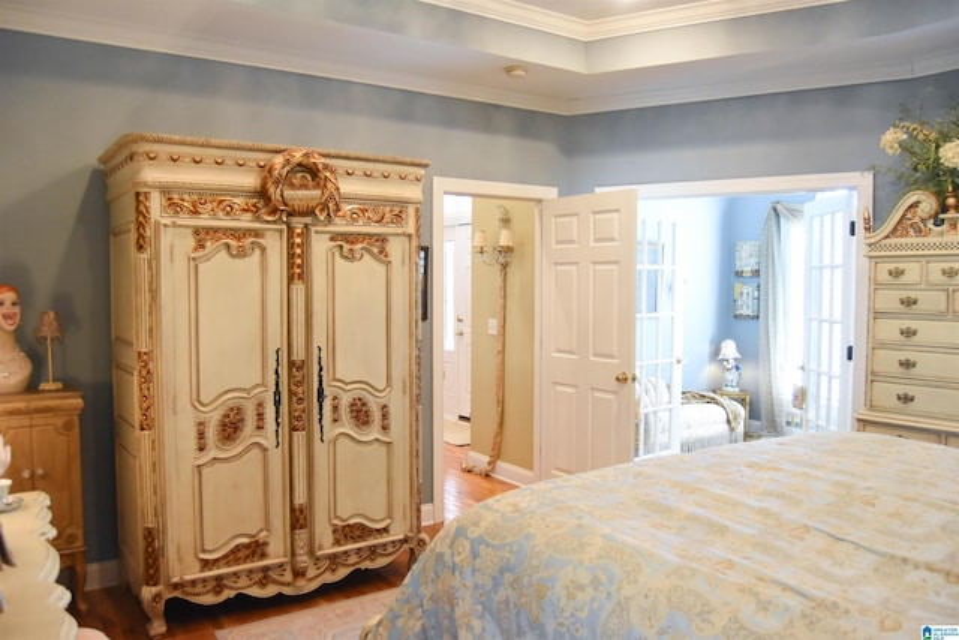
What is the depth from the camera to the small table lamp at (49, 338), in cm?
319.9
